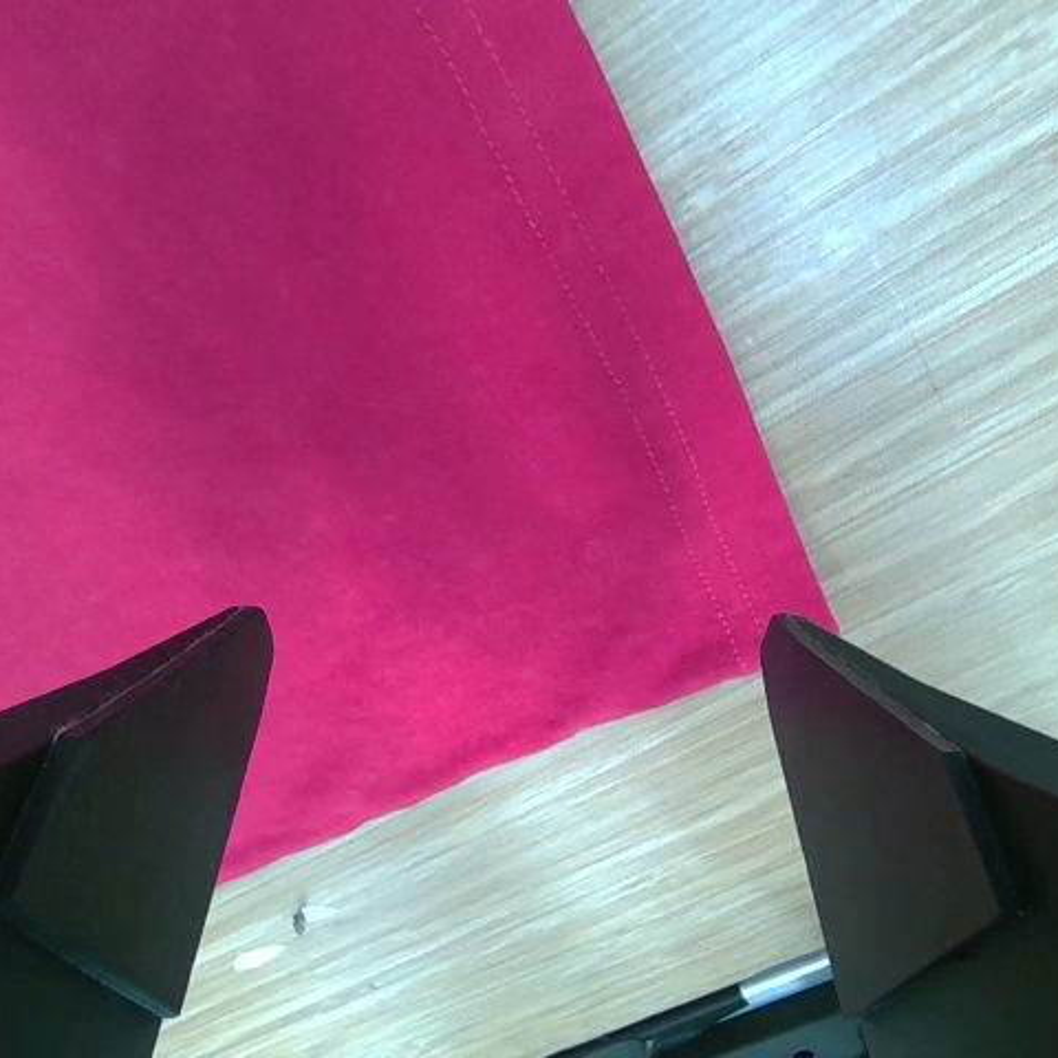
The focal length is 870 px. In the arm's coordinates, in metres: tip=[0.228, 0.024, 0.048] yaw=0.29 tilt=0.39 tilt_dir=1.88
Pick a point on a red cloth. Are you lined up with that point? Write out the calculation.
Red cloth: pixel (294, 309)
Where the gripper would land: (514, 531)
Gap right in the image ~ -0.040 m
Gap up in the image ~ 0.048 m
Image right, in the arm's axes = (cos(yaw), sin(yaw)) = (cos(0.29), sin(0.29)) = (0.958, 0.286)
Image up, in the arm's axes = (-sin(yaw), cos(yaw)) = (-0.286, 0.958)
Move = gap right * image right + gap up * image up = -0.040 * (0.958, 0.286) + 0.048 * (-0.286, 0.958) = (-0.052, 0.035) m
Goal = tip + move = (0.228, 0.024) + (-0.052, 0.035) = (0.176, 0.059) m
Length of the move = sqrt((-0.052)**2 + 0.035**2) = 0.063 m
Lined up (within 0.02 m)? 0.063 >= 0.02, so no
